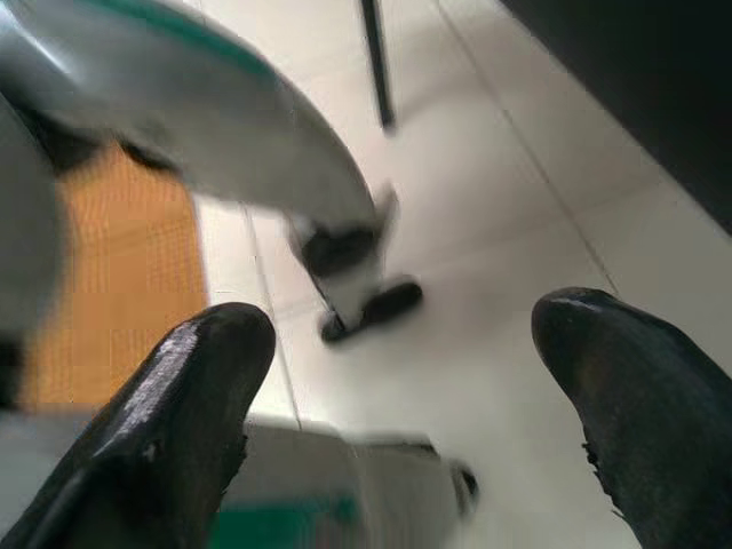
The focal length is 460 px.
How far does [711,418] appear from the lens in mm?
60

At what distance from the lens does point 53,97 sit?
22.2 cm

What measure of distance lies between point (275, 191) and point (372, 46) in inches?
20.15

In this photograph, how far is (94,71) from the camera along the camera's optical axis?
21.2 cm

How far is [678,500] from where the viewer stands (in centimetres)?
6.4

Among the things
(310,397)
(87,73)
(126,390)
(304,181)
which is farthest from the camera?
(310,397)

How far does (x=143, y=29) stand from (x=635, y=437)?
0.825ft

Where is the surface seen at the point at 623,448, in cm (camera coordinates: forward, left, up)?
(7.4, -4.2, -2.9)

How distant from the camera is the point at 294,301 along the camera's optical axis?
787 millimetres

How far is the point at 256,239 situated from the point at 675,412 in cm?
80.6

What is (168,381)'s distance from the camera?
0.218 feet

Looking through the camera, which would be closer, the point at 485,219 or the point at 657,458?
the point at 657,458

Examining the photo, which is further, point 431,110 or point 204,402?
point 431,110

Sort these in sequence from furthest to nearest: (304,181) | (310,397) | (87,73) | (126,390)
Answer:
(310,397), (304,181), (87,73), (126,390)

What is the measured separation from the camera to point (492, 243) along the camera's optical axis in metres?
0.821

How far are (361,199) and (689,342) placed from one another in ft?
1.126

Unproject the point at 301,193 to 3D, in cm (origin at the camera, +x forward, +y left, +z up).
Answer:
(34.1, 4.8, 5.5)

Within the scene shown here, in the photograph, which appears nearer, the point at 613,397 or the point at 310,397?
the point at 613,397

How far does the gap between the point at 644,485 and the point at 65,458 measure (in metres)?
0.084

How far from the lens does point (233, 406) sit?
0.082m

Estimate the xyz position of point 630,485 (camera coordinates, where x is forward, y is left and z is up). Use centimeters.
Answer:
(7.4, -4.2, -3.5)

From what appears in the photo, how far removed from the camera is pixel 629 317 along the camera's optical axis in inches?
3.09
